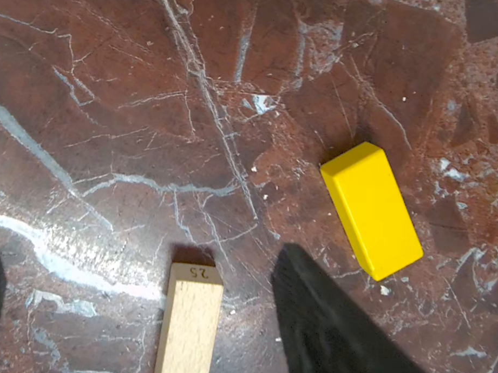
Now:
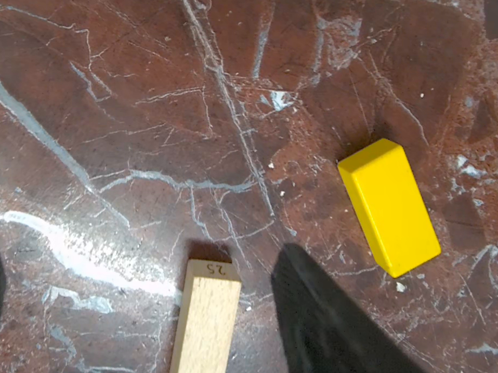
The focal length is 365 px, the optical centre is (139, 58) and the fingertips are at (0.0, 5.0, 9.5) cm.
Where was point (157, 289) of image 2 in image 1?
[141, 293]
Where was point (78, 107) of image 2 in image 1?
[61, 112]
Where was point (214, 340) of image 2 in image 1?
[197, 343]
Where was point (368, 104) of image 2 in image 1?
[351, 107]
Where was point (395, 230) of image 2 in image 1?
[377, 233]
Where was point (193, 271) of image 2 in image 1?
[176, 274]
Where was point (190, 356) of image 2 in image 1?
[173, 360]
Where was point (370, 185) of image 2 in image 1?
[352, 188]
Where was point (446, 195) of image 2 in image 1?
[430, 199]
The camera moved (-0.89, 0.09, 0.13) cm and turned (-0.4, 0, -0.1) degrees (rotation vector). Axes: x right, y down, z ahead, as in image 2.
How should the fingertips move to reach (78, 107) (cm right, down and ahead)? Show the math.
In image 1: (61, 112)
Lens distortion: small
Without the rotation = (61, 112) rotated by (0.4, 0, 0.1) degrees = (61, 109)
Disparity in x = 61 - 78 = -17 px
Pixels from centre = 61 - 139 = -78 px
Depth = (focal length · move right - pixels from centre · move ahead) / disparity = (365 · (-0.89) - (-78) · 0.13) / (-17) = (-324.85 - (-10.14)) / (-17) = -314.71 / (-17) = 18.5 cm
Right of the camera ≈ -3.1 cm
Down from the camera ≈ 2.3 cm
From the fingertips = (right, down, depth) - fingertips = (-3.1, 2.3, 18.5) - (0.0, 5.0, 9.5) = (-3.1, -2.7, 9.0) cm
Would closing now pinch that exact spot? no
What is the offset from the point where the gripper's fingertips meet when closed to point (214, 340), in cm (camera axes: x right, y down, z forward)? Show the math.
In image 1: (197, 343)
Lens distortion: small
Without the rotation = (197, 343) rotated by (0.4, 0, 0.1) degrees = (196, 339)
Disparity in x = 196 - 214 = -18 px
Pixels from centre = 196 - 139 = 57 px
Depth = (focal length · move right - pixels from centre · move ahead) / disparity = (365 · (-0.89) - 57 · 0.13) / (-18) = (-324.85 - 7.41) / (-18) = -332.26 / (-18) = 18.5 cm
Right of the camera ≈ 3.8 cm
Down from the camera ≈ 13.5 cm
From the fingertips = (right, down, depth) - fingertips = (3.8, 13.5, 18.5) - (0.0, 5.0, 9.5) = (3.8, 8.5, 9.0) cm
Would closing now pinch that exact spot? no
